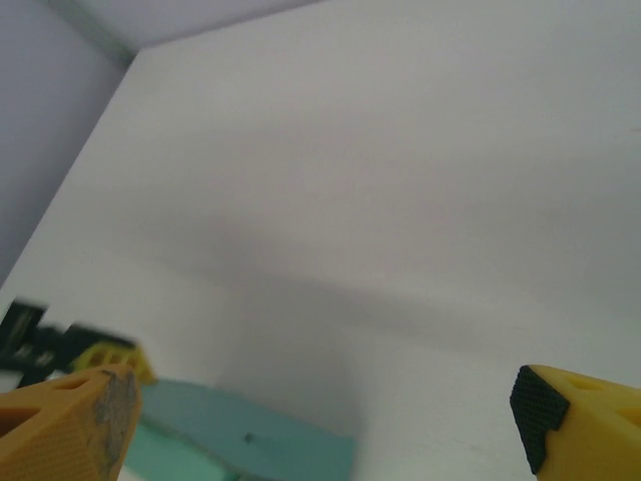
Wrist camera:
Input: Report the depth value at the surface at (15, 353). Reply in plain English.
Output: The image puts the surface at (15, 353) at a depth of 7.2 inches.
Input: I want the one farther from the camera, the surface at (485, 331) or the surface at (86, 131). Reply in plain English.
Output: In this photo, of the surface at (485, 331) and the surface at (86, 131), the more distant one is the surface at (86, 131).
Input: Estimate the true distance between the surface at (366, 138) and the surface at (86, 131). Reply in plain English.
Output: Measured in 3D, the distance from the surface at (366, 138) to the surface at (86, 131) is 25.2 inches.
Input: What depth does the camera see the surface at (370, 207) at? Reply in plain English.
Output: The surface at (370, 207) appears at a camera distance of 13.9 inches.
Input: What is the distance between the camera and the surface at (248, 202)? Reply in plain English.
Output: The estimated depth of the surface at (248, 202) from the camera is 17.1 inches.
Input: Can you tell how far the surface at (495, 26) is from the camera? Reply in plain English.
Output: Along the camera's viewing axis, the surface at (495, 26) is 14.5 inches out.
